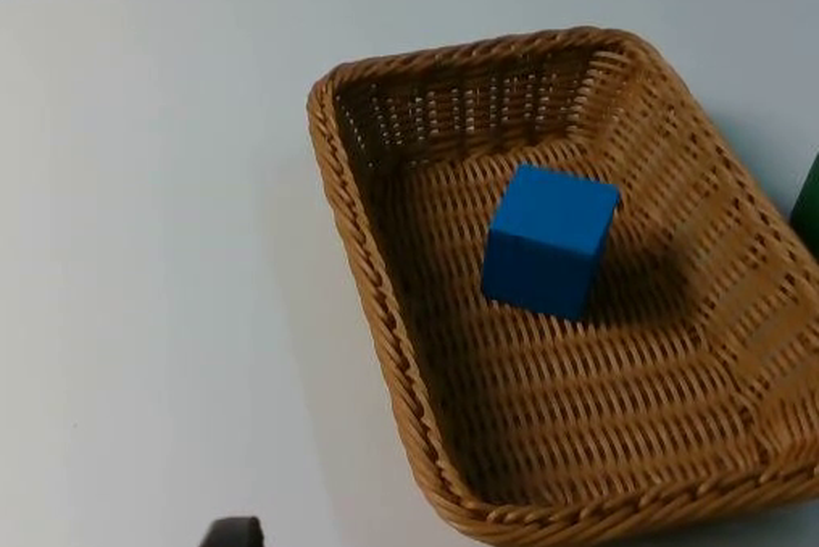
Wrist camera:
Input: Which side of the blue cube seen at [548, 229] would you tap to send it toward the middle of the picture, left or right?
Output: right
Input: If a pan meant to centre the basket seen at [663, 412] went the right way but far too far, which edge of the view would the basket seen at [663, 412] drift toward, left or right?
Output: left
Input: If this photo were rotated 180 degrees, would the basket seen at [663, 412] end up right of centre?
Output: no
